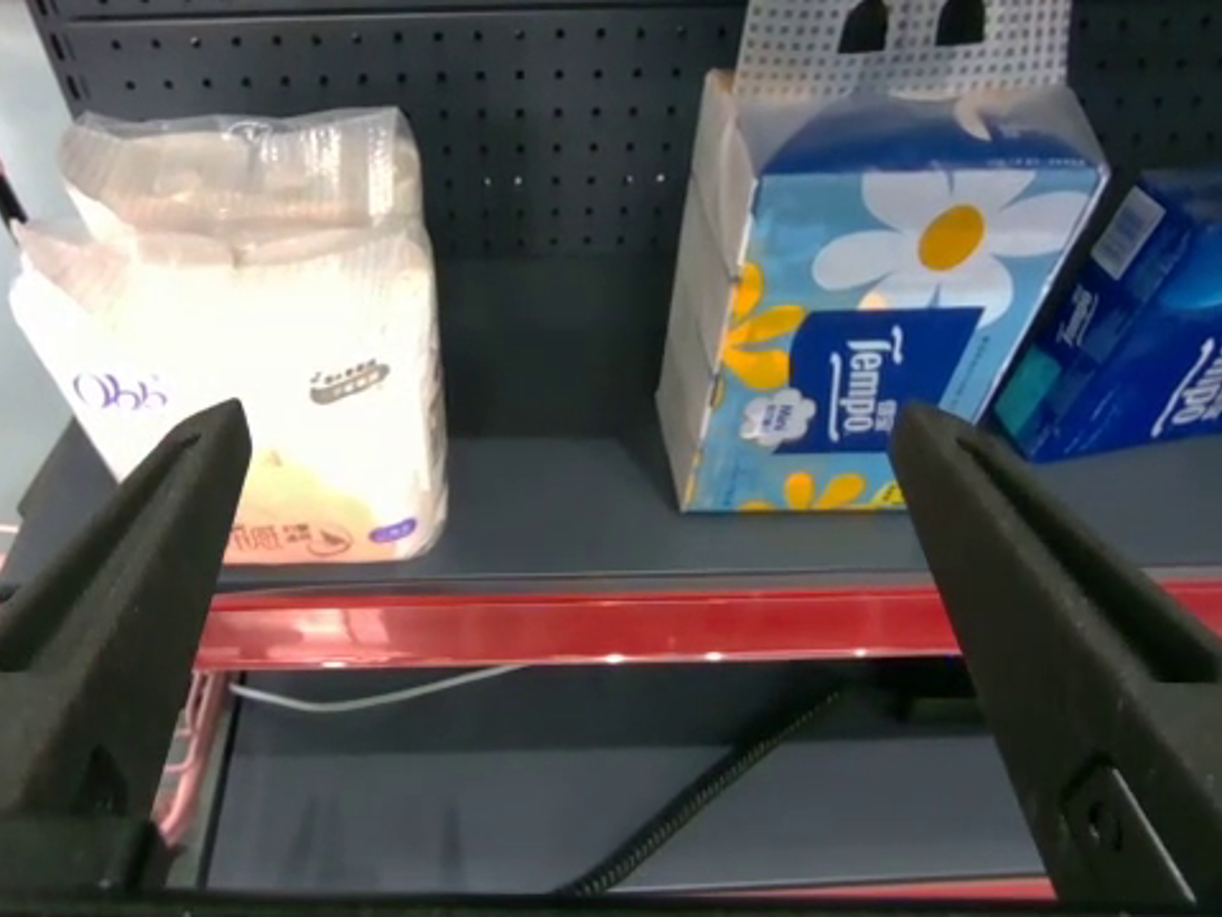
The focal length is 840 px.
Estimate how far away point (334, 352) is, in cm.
32.9
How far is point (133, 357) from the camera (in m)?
0.33
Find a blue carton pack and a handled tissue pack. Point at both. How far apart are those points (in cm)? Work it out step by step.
Blue carton pack: at (1179, 334), depth ≈ 40.9 cm
Handled tissue pack: at (235, 284), depth ≈ 33.5 cm
Gap in the image plane ≈ 43.6 cm
Depth gap = 40.9 - 33.5 = 7.4 cm
Distance = sqrt(gap in the image plane^2 + depth gap^2) = sqrt(43.6^2 + 7.4^2) = 44.2 cm
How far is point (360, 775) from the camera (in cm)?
77.0
